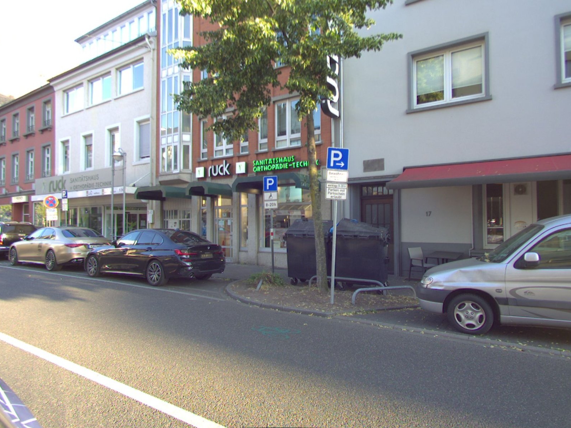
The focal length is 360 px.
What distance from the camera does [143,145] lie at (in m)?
17.0

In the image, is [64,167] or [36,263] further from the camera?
[64,167]

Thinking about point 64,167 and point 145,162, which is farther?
point 64,167

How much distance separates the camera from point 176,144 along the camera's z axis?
14.7m

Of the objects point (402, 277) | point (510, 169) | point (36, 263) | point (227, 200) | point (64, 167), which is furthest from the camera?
point (64, 167)

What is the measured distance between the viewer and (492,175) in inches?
284

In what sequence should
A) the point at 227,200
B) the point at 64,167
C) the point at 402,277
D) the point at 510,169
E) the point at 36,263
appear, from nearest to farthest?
the point at 510,169
the point at 402,277
the point at 36,263
the point at 227,200
the point at 64,167

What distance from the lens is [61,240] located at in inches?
467

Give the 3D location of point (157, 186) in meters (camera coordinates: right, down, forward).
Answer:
(-5.72, -1.18, 15.84)

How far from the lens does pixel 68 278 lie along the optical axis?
1025cm

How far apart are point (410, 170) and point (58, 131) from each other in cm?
2084

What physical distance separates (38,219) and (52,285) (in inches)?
699

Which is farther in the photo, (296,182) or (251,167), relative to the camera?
(251,167)

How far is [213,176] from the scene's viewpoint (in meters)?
13.9

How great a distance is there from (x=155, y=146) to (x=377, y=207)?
1063 centimetres

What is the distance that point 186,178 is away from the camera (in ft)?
48.0

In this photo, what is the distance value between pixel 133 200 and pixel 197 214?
12.5ft

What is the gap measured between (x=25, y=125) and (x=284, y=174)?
21483mm

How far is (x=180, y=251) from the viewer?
868 cm

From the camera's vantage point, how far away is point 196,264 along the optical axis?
8868mm

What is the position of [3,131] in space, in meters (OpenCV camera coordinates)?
(-20.96, -5.97, 26.22)

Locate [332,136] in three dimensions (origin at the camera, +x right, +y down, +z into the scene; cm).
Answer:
(148, -240, 1127)

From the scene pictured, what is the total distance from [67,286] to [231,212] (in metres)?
6.25
